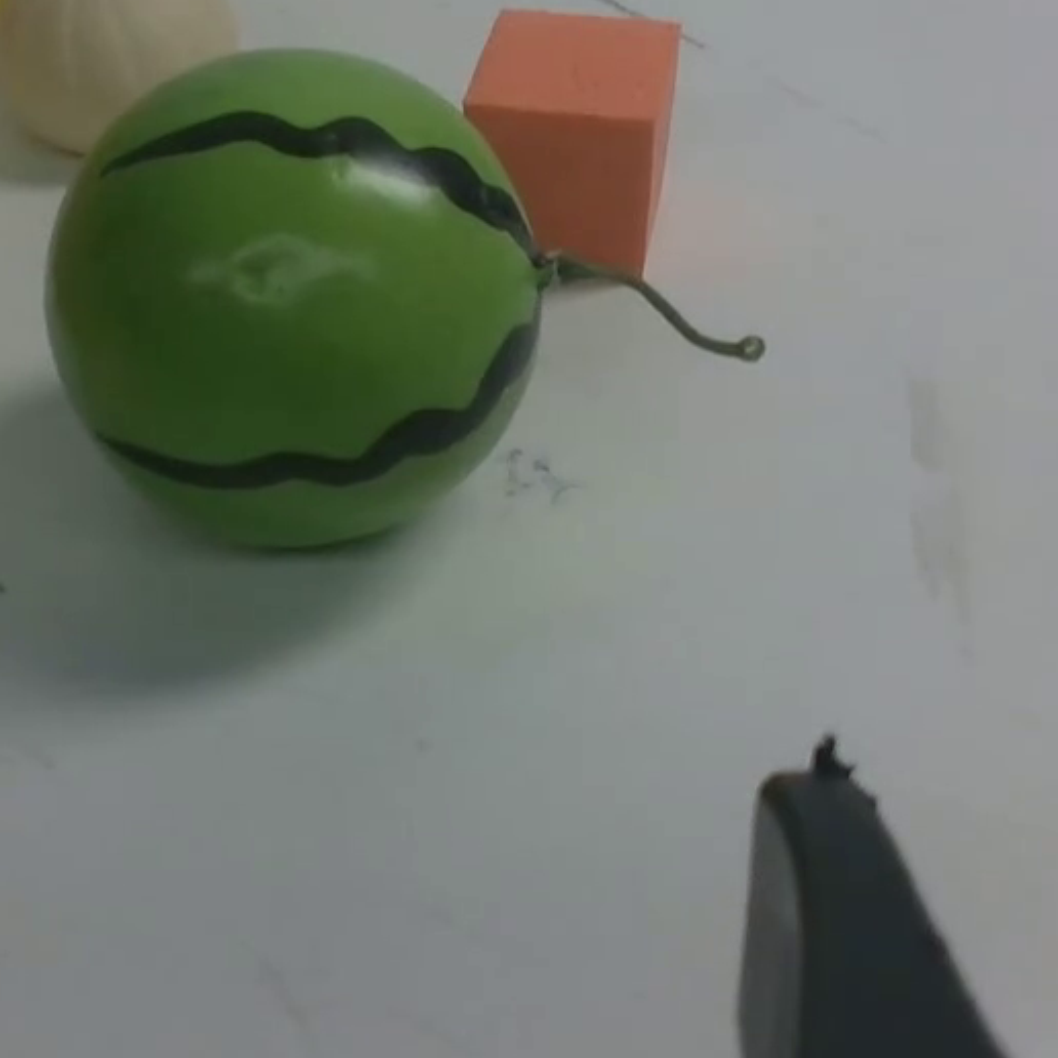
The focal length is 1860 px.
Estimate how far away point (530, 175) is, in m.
0.325
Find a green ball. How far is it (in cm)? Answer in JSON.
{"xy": [296, 269], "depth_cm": 24.7}
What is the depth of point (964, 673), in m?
0.269
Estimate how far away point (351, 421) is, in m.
0.255
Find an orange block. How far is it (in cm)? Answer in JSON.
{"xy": [568, 101], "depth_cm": 31.8}
